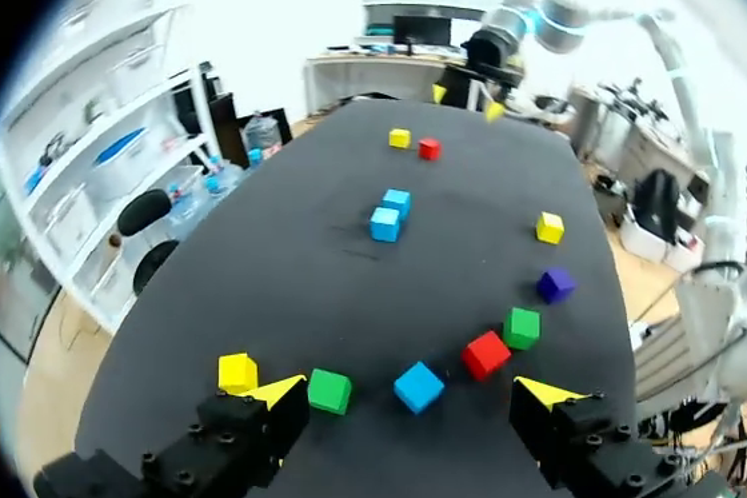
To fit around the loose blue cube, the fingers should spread 3.6 centimetres.
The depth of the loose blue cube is 21.6 centimetres.
